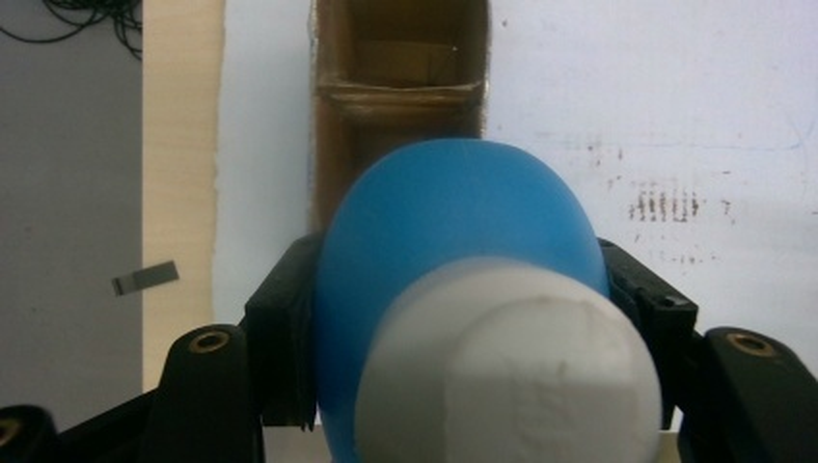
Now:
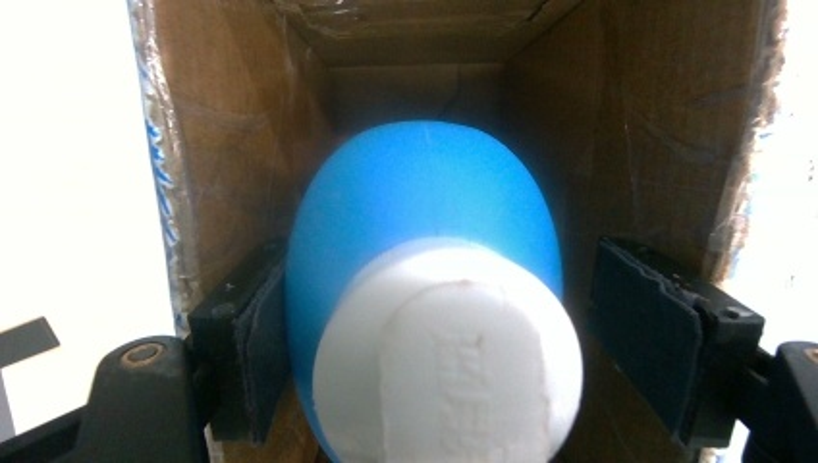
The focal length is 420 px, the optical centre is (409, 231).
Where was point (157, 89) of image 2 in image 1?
[313, 144]
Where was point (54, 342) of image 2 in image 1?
[176, 276]
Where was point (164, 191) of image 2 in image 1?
[310, 171]
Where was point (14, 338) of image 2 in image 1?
[155, 271]
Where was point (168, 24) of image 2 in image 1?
[317, 127]
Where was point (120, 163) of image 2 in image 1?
[235, 174]
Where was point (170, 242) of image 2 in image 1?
[309, 186]
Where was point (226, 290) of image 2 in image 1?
on the gripper
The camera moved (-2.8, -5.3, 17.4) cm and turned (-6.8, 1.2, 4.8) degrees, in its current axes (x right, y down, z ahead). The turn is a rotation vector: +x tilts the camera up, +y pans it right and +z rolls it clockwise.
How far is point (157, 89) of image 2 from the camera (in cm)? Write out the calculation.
In image 1: (313, 144)
Lens distortion: small
Corrected for the turn = (313, 144) rotated by (6.8, -1.2, -4.8) degrees = (291, 99)
Disparity in x = 291 - 157 = 134 px
Pixels from centre = 291 - 409 = -118 px
Depth = (focal length * move right - pixels from centre * move ahead) / disparity = (420 * (-2.8) - (-118) * 17.4) / 134 = (-1176 - (-2053.2)) / 134 = 877.2 / 134 = 6.5 cm
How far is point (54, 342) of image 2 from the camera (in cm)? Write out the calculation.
In image 1: (176, 276)
Lens distortion: small
Corrected for the turn = (176, 276) rotated by (6.8, -1.2, -4.8) degrees = (169, 246)
Disparity in x = 169 - 54 = 115 px
Pixels from centre = 169 - 409 = -240 px
Depth = (focal length * move right - pixels from centre * move ahead) / disparity = (420 * (-2.8) - (-240) * 17.4) / 115 = (-1176 - (-4176)) / 115 = 3000 / 115 = 26.1 cm
